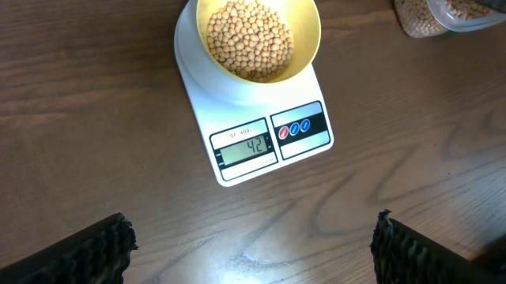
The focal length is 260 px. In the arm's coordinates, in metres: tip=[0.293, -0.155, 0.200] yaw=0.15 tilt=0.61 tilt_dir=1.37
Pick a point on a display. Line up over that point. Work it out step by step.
Display: at (251, 147)
Going straight down, the gripper lands at: (211, 191)
Error right in the picture ~ 0.043 m
Error up in the picture ~ 0.051 m
Picture right, in the arm's axes = (cos(yaw), sin(yaw)) = (cos(0.15), sin(0.15)) = (0.989, 0.149)
Picture up, in the arm's axes = (-sin(yaw), cos(yaw)) = (-0.149, 0.989)
Move = error right * picture right + error up * picture up = 0.043 * (0.989, 0.149) + 0.051 * (-0.149, 0.989) = (0.035, 0.057) m
Goal = tip + move = (0.293, -0.155) + (0.035, 0.057) = (0.328, -0.098) m
Distance to move = sqrt(0.035**2 + 0.057**2) = 0.067 m
Lined up already (within 0.02 m)? 0.067 >= 0.02, so no
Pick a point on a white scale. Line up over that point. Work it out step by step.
White scale: at (264, 123)
Going straight down, the gripper lands at: (211, 191)
Error right in the picture ~ 0.055 m
Error up in the picture ~ 0.078 m
Picture right, in the arm's axes = (cos(yaw), sin(yaw)) = (cos(0.15), sin(0.15)) = (0.989, 0.149)
Picture up, in the arm's axes = (-sin(yaw), cos(yaw)) = (-0.149, 0.989)
Move = error right * picture right + error up * picture up = 0.055 * (0.989, 0.149) + 0.078 * (-0.149, 0.989) = (0.043, 0.085) m
Goal = tip + move = (0.293, -0.155) + (0.043, 0.085) = (0.336, -0.070) m
Distance to move = sqrt(0.043**2 + 0.085**2) = 0.095 m
Lined up already (within 0.02 m)? 0.095 >= 0.02, so no
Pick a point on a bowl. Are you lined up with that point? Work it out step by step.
Bowl: at (308, 18)
Going straight down, the gripper lands at: (211, 191)
Error right in the picture ~ 0.086 m
Error up in the picture ~ 0.178 m
Picture right, in the arm's axes = (cos(yaw), sin(yaw)) = (cos(0.15), sin(0.15)) = (0.989, 0.149)
Picture up, in the arm's axes = (-sin(yaw), cos(yaw)) = (-0.149, 0.989)
Move = error right * picture right + error up * picture up = 0.086 * (0.989, 0.149) + 0.178 * (-0.149, 0.989) = (0.059, 0.189) m
Goal = tip + move = (0.293, -0.155) + (0.059, 0.189) = (0.352, 0.034) m
Distance to move = sqrt(0.059**2 + 0.189**2) = 0.198 m
Lined up (within 0.02 m)? 0.198 >= 0.02, so no
